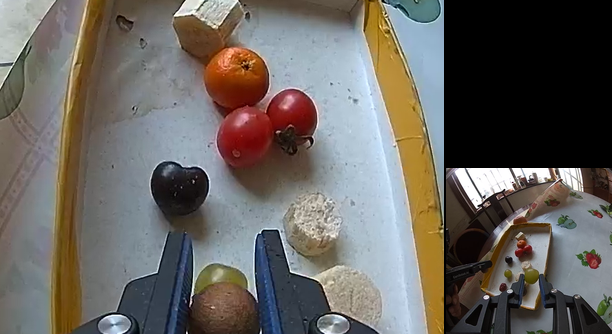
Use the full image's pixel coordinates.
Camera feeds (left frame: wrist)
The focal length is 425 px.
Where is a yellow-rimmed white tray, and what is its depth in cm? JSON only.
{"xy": [408, 122], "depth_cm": 24.2}
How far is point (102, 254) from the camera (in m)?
0.187
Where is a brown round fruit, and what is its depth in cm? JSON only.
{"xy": [223, 326], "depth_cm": 10.4}
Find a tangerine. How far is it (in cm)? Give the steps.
Position in the image: (235, 75)
Edges: (205, 86), (268, 68)
Span in pixels = √((268 − 205)² + (86 − 68)²) = 66 px
True span ≈ 3.5 cm
Depth = focal length × true span ÷ span in pixels = 425 × 3.5 ÷ 66 = 22.5 cm
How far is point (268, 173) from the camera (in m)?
0.232
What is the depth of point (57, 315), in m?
0.134
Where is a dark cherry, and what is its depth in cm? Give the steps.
Position in the image: (178, 188)
Edges: (153, 199), (205, 173)
Span in pixels = √((205 − 153)² + (199 − 173)²) = 58 px
True span ≈ 2.7 cm
Depth = focal length × true span ÷ span in pixels = 425 × 2.7 ÷ 58 = 19.8 cm
